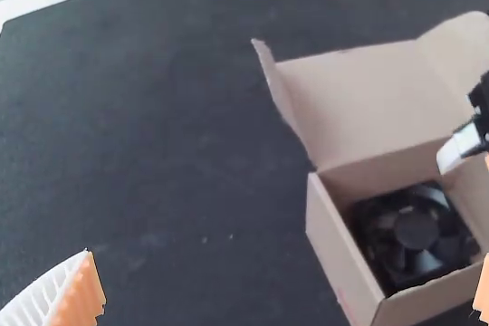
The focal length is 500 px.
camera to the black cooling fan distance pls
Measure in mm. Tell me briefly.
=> The depth is 436mm.
